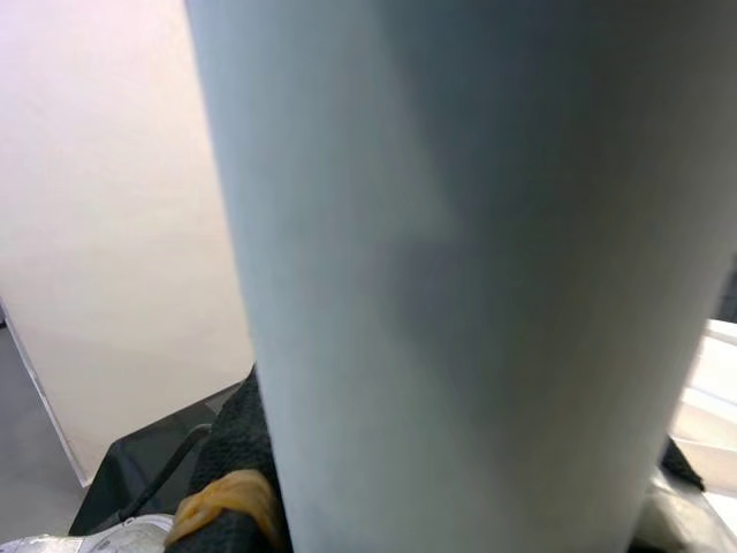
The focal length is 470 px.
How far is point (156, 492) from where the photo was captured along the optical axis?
0.403m

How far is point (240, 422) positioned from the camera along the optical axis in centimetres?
6.8

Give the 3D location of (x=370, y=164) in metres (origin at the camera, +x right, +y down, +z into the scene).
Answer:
(0.000, -0.009, 0.040)

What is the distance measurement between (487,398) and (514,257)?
16mm

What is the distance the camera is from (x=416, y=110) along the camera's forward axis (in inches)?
1.50

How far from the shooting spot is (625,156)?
0.039m

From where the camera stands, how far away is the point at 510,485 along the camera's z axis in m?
0.054

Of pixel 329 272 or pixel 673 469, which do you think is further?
pixel 673 469

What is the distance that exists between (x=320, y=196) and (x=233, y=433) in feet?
0.139

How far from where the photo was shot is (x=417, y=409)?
49mm

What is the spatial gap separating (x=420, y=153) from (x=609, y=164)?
1.6 cm

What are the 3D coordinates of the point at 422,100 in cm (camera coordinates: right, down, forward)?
(0.4, -1.3, 3.8)

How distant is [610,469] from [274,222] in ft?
0.164

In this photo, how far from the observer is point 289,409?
5.7 centimetres

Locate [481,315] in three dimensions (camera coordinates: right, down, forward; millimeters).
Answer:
(11, 5, 44)

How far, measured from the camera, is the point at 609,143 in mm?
39

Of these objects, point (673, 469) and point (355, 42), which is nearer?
point (355, 42)

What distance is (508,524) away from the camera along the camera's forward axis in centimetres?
5.8
